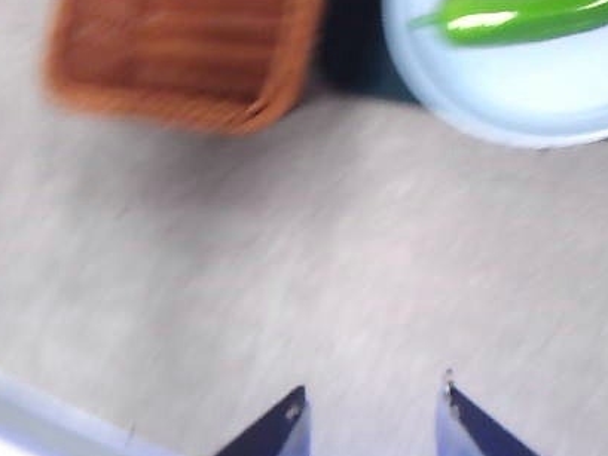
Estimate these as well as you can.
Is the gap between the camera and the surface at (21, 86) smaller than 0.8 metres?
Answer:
Yes
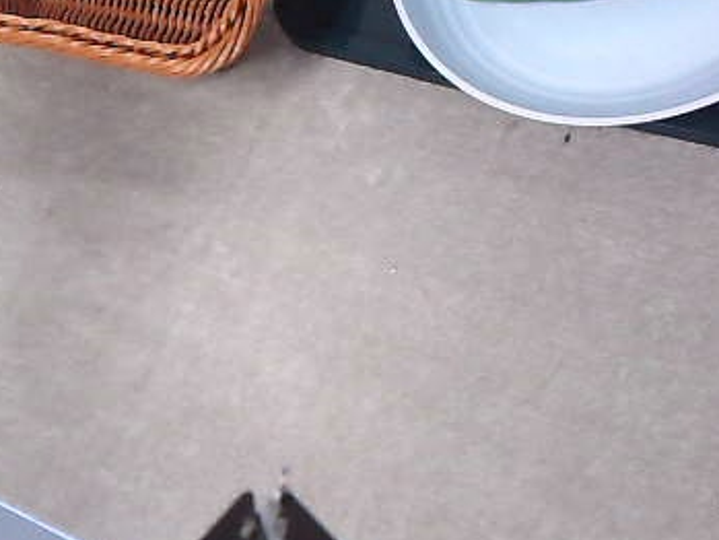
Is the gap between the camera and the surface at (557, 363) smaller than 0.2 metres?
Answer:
No
